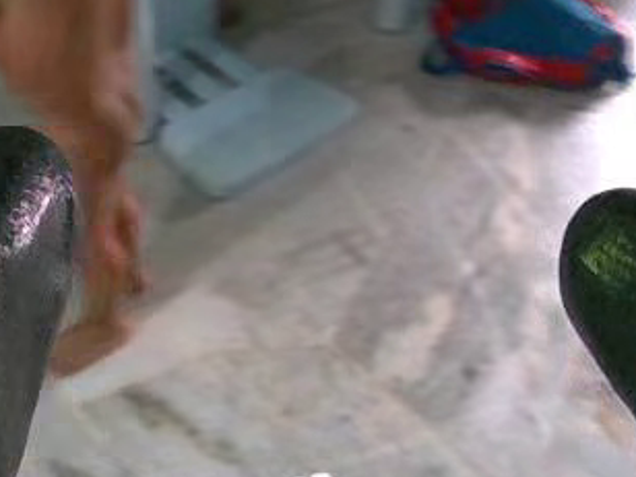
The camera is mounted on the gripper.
Let me know the depth of the surface at (9, 36). Tell me briefly.
Looks like 76.0 cm.
Between the surface at (372, 240) and the surface at (480, 442), what's closest to the camera? Tell me briefly.
Should be the surface at (480, 442).
Between the surface at (337, 292) and the surface at (67, 401), which is further from where the shot was taken? Tell me briefly.
The farther one is the surface at (337, 292).
